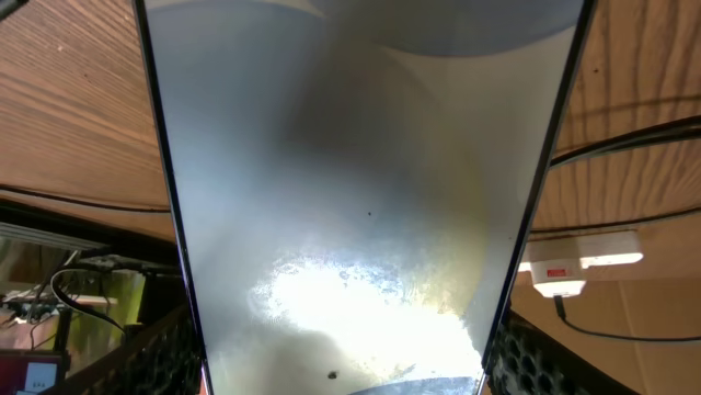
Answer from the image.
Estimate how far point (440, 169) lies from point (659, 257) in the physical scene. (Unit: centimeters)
59.3 centimeters

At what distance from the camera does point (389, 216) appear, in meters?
0.072 meters

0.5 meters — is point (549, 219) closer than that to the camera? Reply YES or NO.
YES

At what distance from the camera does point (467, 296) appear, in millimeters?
79 millimeters

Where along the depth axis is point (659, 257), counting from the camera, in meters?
0.488 meters

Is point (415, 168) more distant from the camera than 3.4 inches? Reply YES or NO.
NO

